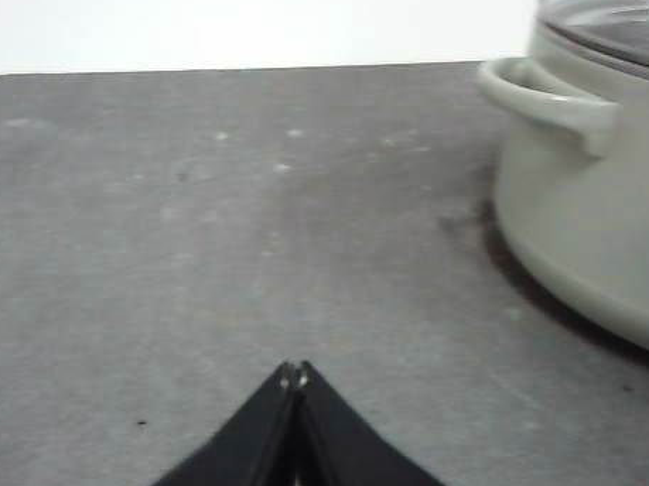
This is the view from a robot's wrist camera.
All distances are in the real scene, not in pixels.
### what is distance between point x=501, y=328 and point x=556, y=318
3.2 cm

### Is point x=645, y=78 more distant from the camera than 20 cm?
Yes

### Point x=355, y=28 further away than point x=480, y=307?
Yes

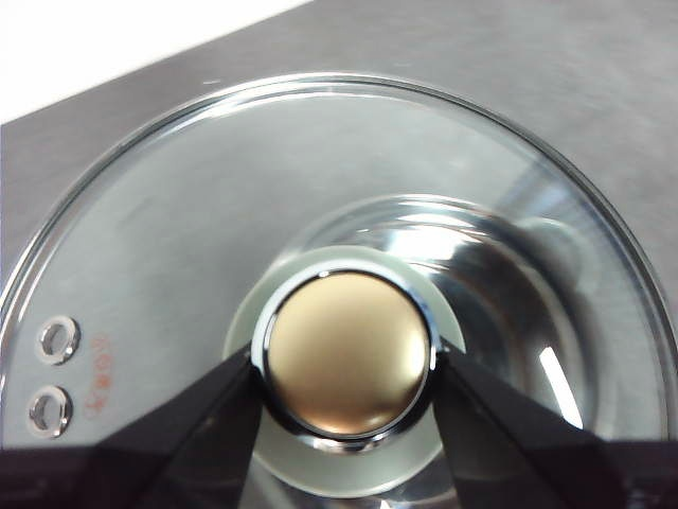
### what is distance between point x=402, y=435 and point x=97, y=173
15.7 cm

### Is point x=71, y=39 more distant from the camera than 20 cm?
Yes

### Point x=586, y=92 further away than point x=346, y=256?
Yes

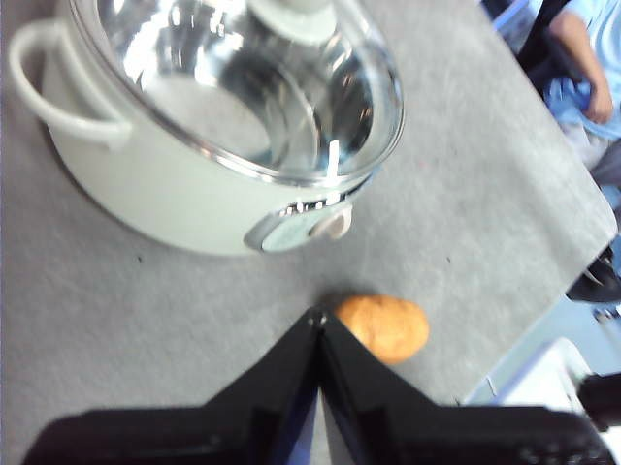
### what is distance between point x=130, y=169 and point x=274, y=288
16.6 cm

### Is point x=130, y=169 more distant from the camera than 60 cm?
No

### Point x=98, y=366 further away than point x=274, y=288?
No

